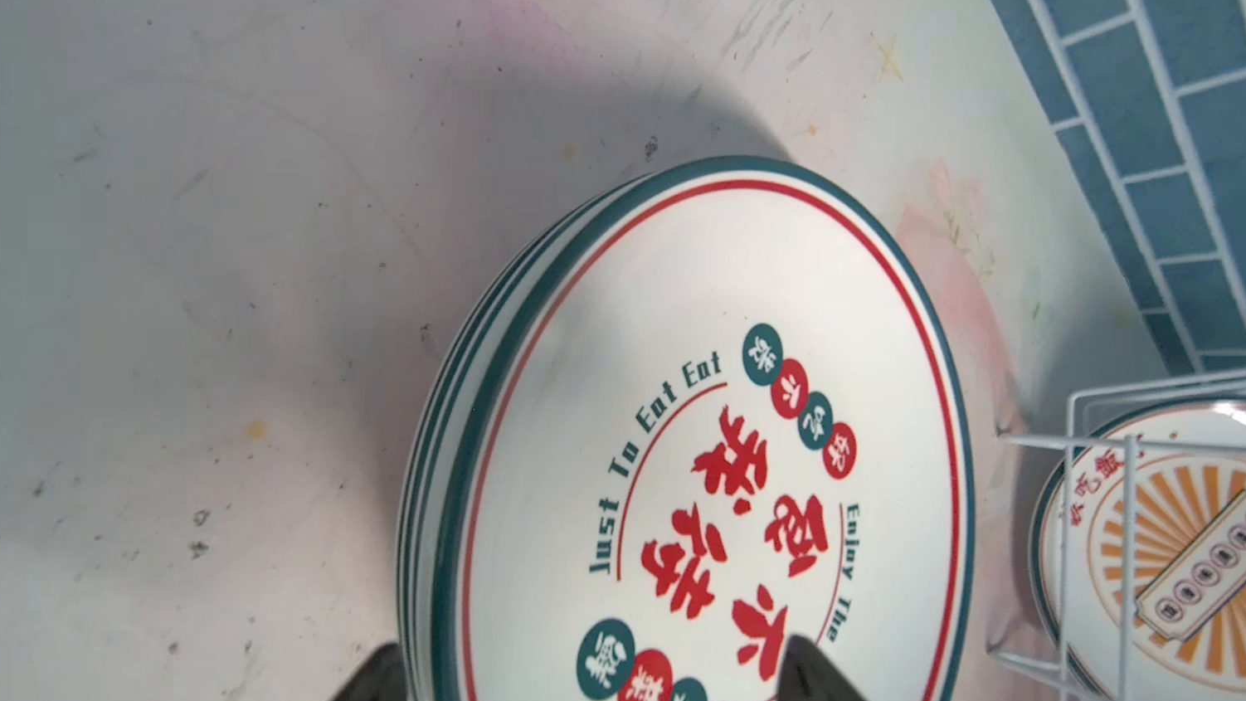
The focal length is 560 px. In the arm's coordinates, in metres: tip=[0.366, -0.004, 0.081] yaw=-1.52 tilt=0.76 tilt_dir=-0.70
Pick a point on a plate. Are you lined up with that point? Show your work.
Plate: at (1217, 508)
Where the gripper would land if lowered straight down: (505, 604)
Error right in the image ≈ 0.404 m
Error up in the image ≈ -0.021 m (measured parallel to the ground, though from here the point appears above the landing spot)
Image right, in the arm's axes = (cos(yaw), sin(yaw)) = (cos(-1.52), sin(-1.52)) = (0.051, -0.999)
Image up, in the arm's axes = (-sin(yaw), cos(yaw)) = (0.999, 0.051)
Move = error right · image right + error up · image up = 0.404 · (0.051, -0.999) + (-0.021) · (0.999, 0.051) = (0.000, -0.405) m
Goal = tip + move = (0.366, -0.004) + (0.000, -0.405) = (0.366, -0.409) m
Length of the move = √(0.000² + (-0.405)²) = 0.405 m
Lined up (within 0.02 m)? 0.405 ≥ 0.02, so no
